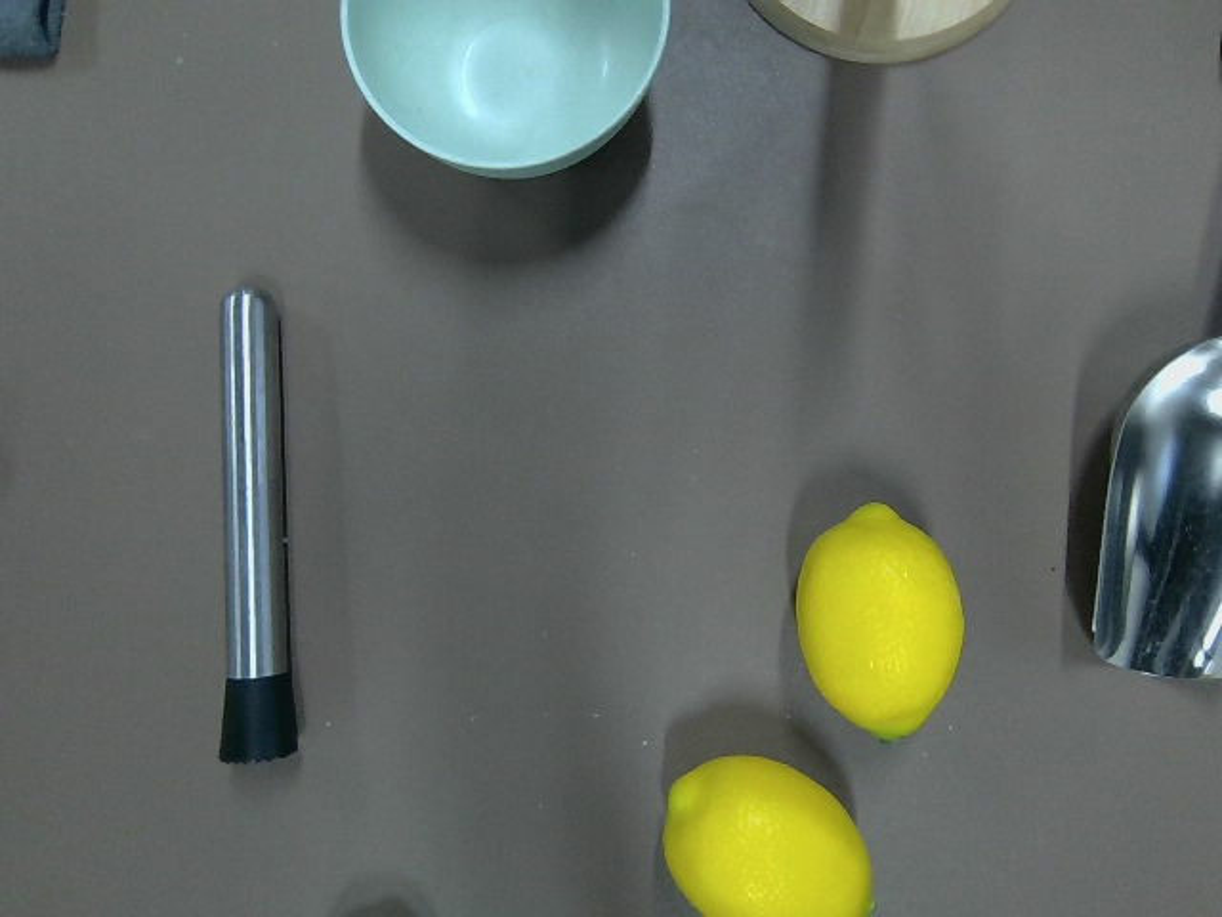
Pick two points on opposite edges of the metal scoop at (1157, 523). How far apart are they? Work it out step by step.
True size ≈ 13.0 cm
Endpoints: (1157, 371), (1157, 675)
Apparent size = 675 - 371 = 304 px
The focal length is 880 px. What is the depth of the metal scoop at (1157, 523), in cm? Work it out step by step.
Depth = focal length × true size / apparent size = 880 × 13.0 / 304 = 37.6 cm
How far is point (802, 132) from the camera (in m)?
0.407
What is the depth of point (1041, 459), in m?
0.393
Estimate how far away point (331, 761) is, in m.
0.397
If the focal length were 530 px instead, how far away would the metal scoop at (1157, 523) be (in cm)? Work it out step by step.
Depth = focal length × true size / apparent size = 530 × 13.0 / 304 = 22.7 cm
